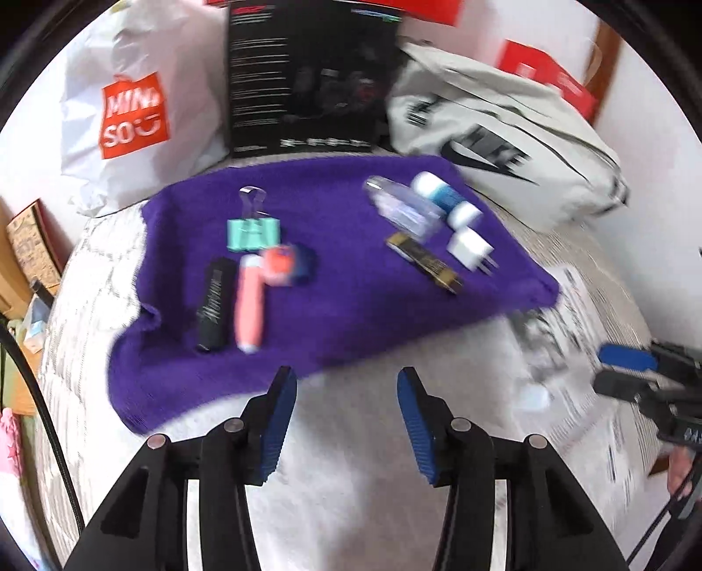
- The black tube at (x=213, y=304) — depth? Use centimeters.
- Close to 17.7 centimeters.
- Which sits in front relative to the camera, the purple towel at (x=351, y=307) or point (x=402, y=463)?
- Closer: point (x=402, y=463)
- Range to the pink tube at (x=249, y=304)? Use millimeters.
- 179 millimeters.
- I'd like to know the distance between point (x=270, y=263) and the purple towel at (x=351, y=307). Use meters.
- 0.069 meters or so.
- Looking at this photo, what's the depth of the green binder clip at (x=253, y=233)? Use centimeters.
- It's about 21.5 centimeters away.
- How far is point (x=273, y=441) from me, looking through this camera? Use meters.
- Roughly 0.080 meters.
